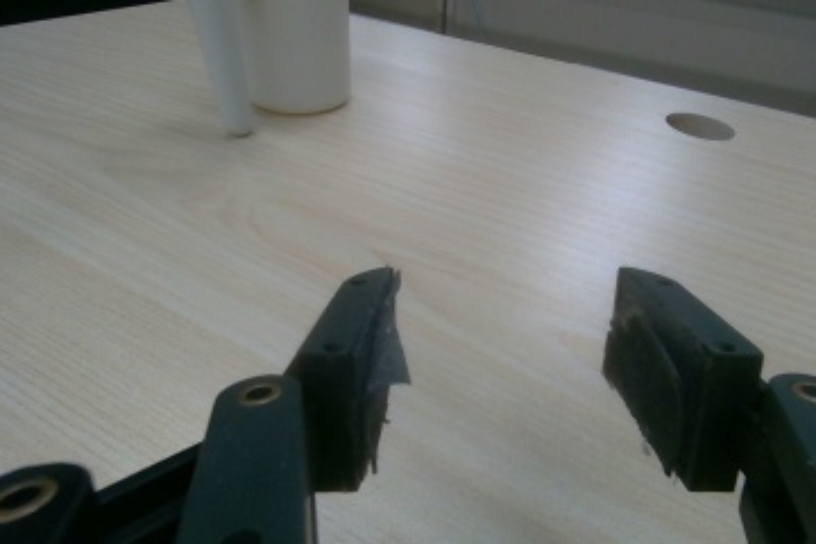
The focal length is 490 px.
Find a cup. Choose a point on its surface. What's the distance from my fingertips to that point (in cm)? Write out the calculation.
Where the fingertips would meet: at (498, 300), depth: about 11.2 cm
Cup: at (275, 41), depth: about 28.5 cm
Ahead = object depth - fingertip depth = 28.5 - 11.2 = 17.3 cm
Right of the fingertips: about -11.6 cm
Down from the fingertips: about -14.0 cm
Distance = sqrt(ahead^2 + right^2 + down^2) = sqrt(17.3^2 + (-11.6)^2 + (-14.0)^2) = 25.1 cm
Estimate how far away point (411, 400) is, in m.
0.158
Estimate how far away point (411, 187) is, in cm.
26.0
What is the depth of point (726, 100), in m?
0.412
